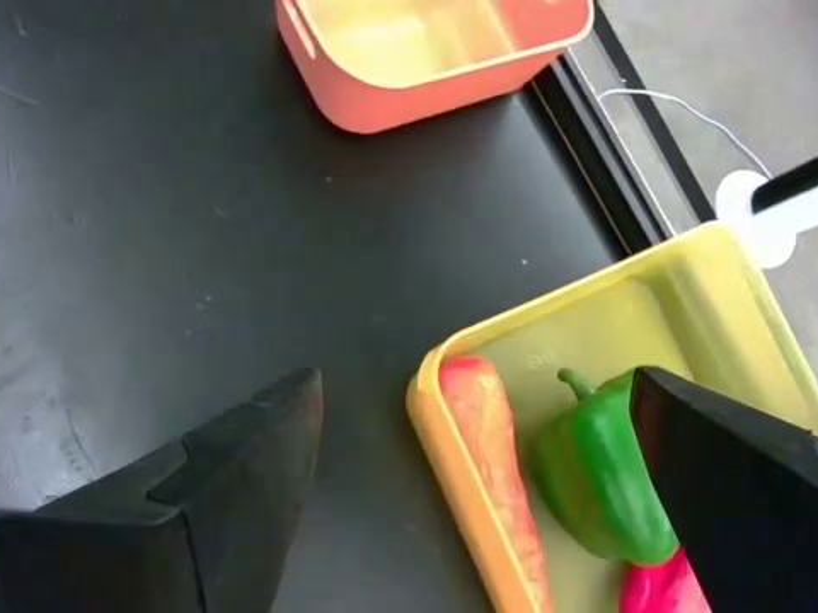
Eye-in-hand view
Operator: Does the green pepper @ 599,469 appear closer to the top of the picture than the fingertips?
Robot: No.
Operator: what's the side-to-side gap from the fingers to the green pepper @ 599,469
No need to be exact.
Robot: From here, 5 centimetres right.
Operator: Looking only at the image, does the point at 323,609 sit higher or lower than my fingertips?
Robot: The point at 323,609 is lower in the image.
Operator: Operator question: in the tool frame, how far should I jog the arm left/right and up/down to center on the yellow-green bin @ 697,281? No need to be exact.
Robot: Move 13 centimetres right and 4 centimetres down.
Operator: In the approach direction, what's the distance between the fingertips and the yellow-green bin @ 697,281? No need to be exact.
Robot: Looks like 19 centimetres.
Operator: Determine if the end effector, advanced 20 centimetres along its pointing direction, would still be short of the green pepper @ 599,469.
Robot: no
